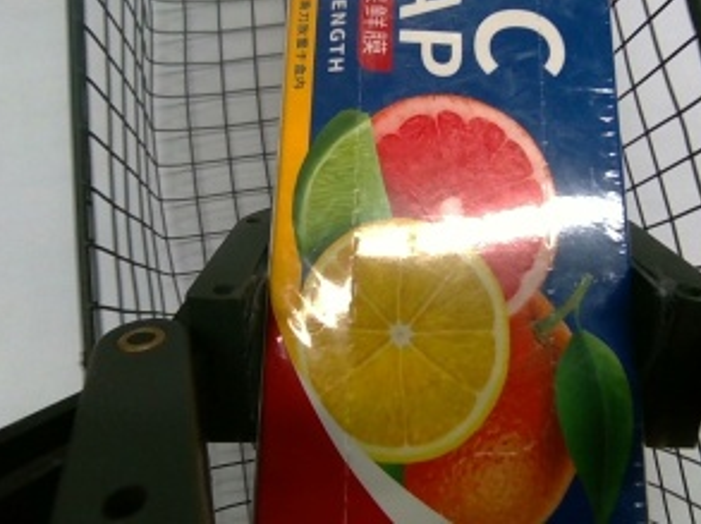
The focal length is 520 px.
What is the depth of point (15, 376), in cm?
18.0
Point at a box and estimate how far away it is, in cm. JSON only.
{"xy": [450, 400], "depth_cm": 7.3}
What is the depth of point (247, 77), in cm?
20.3
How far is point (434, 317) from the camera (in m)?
0.075
